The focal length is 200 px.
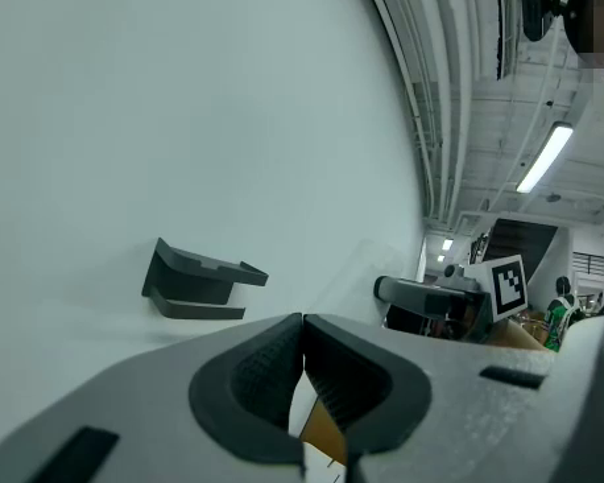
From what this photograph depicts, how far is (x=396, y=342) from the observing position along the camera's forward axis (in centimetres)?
7.2

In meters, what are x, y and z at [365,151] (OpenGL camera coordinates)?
(0.287, 0.396, -0.804)

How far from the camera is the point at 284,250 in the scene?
0.504 metres

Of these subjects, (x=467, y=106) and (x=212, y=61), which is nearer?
(x=212, y=61)

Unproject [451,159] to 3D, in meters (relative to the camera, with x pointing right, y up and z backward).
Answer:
(1.687, 0.882, -1.812)

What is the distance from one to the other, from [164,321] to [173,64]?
1.397ft

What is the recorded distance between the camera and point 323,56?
1.522 feet

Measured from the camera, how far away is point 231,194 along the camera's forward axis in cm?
35.3

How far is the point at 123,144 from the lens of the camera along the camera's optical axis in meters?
0.195

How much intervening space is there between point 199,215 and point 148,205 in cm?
8.6

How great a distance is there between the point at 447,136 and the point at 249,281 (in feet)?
6.431

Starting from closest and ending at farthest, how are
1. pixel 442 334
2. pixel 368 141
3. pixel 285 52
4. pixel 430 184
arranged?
pixel 442 334 → pixel 285 52 → pixel 368 141 → pixel 430 184

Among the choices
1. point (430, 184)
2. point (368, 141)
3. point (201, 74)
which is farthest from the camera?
point (430, 184)

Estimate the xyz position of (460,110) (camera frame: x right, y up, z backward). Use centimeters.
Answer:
(121.2, 95.2, -107.4)

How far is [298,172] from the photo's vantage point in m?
0.487

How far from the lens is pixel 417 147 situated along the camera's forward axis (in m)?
1.870

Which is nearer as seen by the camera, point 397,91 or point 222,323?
point 222,323

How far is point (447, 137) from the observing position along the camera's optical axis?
137.6 centimetres

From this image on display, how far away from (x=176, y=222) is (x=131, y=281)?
116mm

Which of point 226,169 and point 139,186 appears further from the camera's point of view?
point 226,169

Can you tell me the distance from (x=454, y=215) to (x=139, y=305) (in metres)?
4.173

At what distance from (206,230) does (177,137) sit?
0.531 ft

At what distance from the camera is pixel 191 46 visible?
0.694 ft
